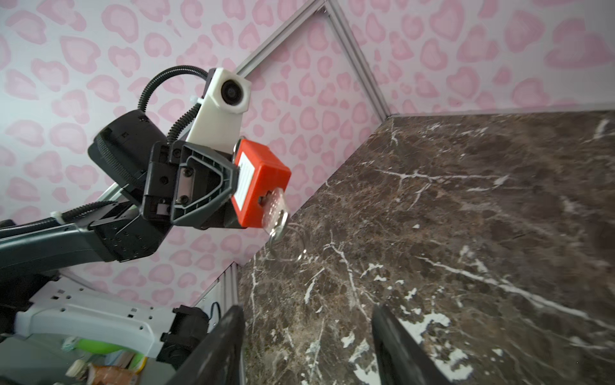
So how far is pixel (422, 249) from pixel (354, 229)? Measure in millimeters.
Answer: Somewhere around 157 mm.
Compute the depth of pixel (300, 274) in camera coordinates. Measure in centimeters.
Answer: 49.9 cm or so.
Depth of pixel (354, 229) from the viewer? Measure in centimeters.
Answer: I'd say 48.5 cm.
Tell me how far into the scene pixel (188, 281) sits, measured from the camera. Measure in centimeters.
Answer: Roughly 71.7 cm.
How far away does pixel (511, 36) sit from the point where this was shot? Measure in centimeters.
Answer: Around 37.6 cm.
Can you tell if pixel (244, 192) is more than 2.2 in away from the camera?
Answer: yes
